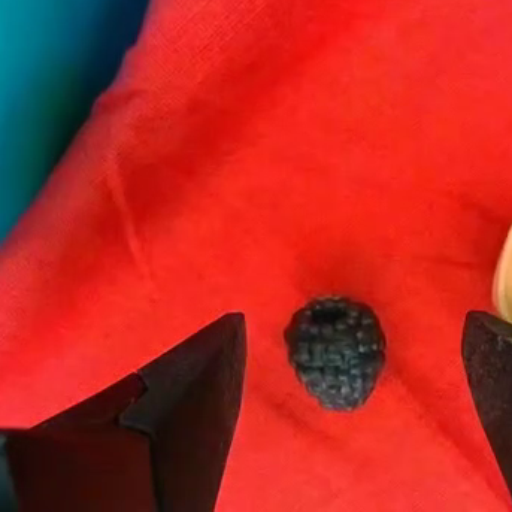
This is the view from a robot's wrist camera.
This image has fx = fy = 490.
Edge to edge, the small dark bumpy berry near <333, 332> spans 2.3 cm.
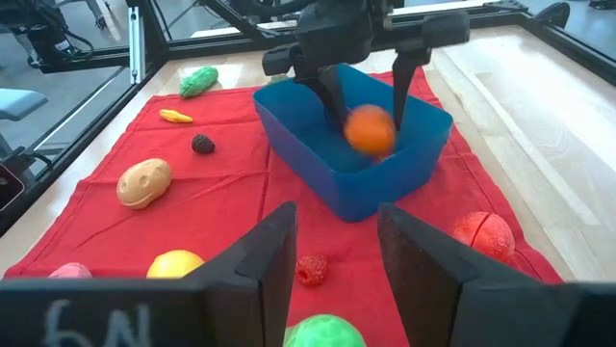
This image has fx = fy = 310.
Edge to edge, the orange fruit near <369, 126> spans 5.3 cm.
